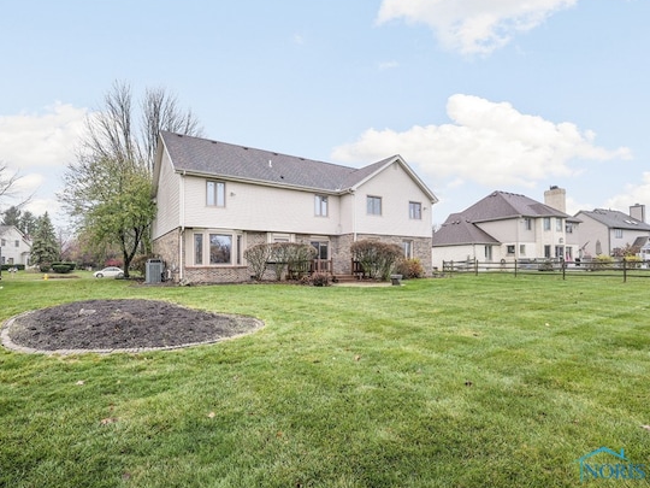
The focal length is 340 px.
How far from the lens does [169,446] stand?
2399mm

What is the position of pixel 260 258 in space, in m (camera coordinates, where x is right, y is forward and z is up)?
(-3.07, 16.25, -0.70)

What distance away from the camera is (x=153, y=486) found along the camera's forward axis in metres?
1.99

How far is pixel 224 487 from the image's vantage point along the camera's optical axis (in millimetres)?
1981

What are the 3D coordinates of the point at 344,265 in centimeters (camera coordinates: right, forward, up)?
(114, 1998, -128)

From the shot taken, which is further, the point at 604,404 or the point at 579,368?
the point at 579,368

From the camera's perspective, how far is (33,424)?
267 cm

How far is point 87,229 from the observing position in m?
19.7

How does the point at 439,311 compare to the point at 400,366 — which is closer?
the point at 400,366

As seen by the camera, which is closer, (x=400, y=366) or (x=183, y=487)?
(x=183, y=487)

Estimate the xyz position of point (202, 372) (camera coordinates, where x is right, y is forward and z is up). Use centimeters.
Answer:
(-136, 379, -144)

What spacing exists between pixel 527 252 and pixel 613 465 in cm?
3415

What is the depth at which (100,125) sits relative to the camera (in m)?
25.3

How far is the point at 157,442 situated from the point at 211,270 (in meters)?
14.4

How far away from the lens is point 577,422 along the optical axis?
2743 mm

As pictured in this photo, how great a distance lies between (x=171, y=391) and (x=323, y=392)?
4.84 ft

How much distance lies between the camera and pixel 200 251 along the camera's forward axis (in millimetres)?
16326

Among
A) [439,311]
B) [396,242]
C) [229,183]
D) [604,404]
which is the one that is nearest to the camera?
[604,404]

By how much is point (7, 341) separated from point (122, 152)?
2490 centimetres

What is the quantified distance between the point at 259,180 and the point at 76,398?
1517cm

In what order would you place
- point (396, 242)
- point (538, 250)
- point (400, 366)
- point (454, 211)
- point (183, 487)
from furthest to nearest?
point (454, 211) → point (538, 250) → point (396, 242) → point (400, 366) → point (183, 487)

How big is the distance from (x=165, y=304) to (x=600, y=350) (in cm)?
819

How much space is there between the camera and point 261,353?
447cm
